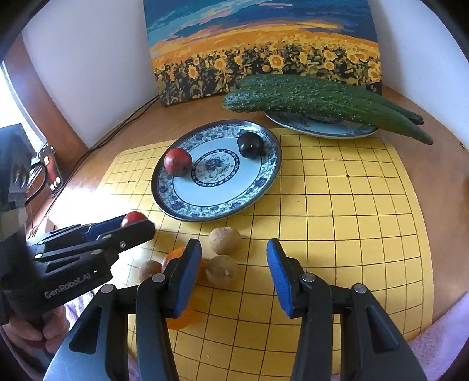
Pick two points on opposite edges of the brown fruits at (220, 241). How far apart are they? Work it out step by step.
True size ~ 2.5 cm
Edge pixels: (209, 241), (241, 241)
Size in pixels = 241 - 209 = 32 px
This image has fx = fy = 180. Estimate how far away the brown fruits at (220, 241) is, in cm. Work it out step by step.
Distance = focal length * true size / size in pixels = 180 * 2.5 / 32 = 14.1 cm
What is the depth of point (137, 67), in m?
0.34
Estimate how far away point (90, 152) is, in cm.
38.4
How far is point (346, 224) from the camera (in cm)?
13.2
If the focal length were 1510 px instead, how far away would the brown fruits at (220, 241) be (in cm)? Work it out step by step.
Distance = focal length * true size / size in pixels = 1510 * 2.5 / 32 = 118.0 cm
